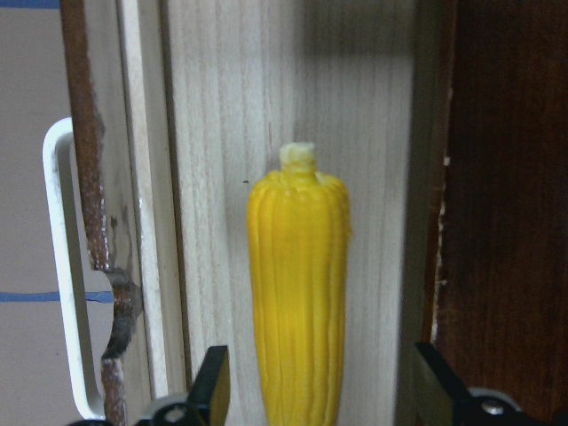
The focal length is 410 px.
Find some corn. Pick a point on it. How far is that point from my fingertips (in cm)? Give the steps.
Where the fingertips would meet: pixel (318, 362), depth ≈ 16.0 cm
Corn: pixel (298, 204), depth ≈ 19.4 cm
Ahead = object depth - fingertip depth = 19.4 - 16.0 = 3.4 cm
Right of the fingertips ≈ -0.7 cm
Down from the fingertips ≈ -6.2 cm
Straight-line distance = √(ahead² + right² + down²) = √(3.4² + (-0.7)² + (-6.2)²) = 7.1 cm
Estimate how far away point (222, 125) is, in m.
0.227
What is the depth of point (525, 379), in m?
0.168
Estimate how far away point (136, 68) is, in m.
0.182
